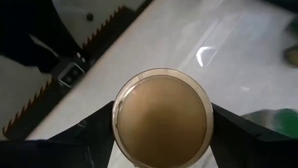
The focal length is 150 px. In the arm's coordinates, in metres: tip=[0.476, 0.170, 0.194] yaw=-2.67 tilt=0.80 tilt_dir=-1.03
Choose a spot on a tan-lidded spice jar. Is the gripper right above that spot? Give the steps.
Tan-lidded spice jar: at (162, 116)
Where the gripper would land: (162, 109)
Error right in the image: about -0.001 m
Error up in the image: about -0.009 m
Image right, in the arm's axes = (cos(yaw), sin(yaw)) = (cos(-2.67), sin(-2.67)) = (-0.891, -0.454)
Image up, in the arm's axes = (-sin(yaw), cos(yaw)) = (0.454, -0.891)
Move = error right * image right + error up * image up = -0.001 * (-0.891, -0.454) + (-0.009) * (0.454, -0.891) = (-0.003, 0.008) m
New position = tip + move = (0.476, 0.170) + (-0.003, 0.008) = (0.473, 0.178) m
Distance to move = sqrt((-0.003)^2 + 0.008^2) = 0.009 m
Lined up (within 0.02 m)? 0.009 < 0.02, so yes
